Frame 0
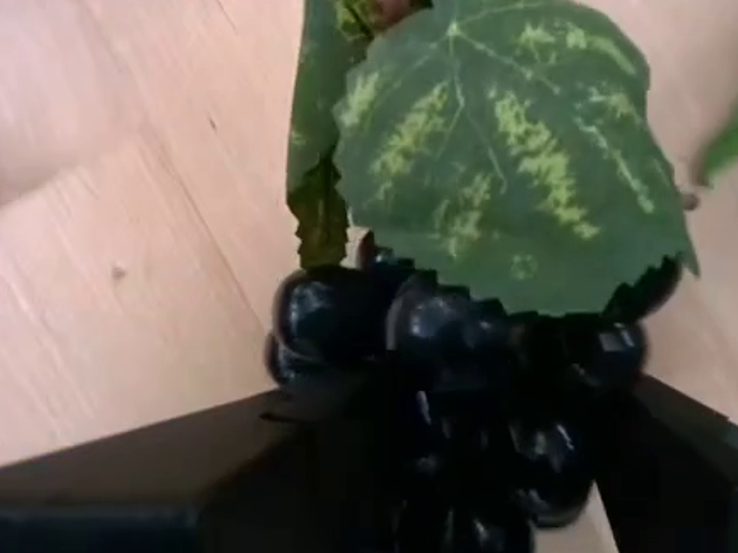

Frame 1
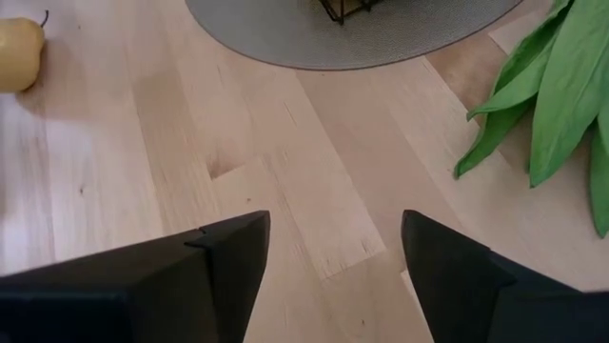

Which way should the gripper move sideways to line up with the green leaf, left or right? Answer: Right.
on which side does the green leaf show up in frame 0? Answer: Right.
